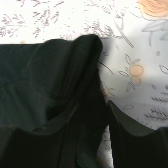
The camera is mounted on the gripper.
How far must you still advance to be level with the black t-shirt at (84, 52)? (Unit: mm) Approximately 25 mm.
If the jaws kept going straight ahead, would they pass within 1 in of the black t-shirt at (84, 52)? no
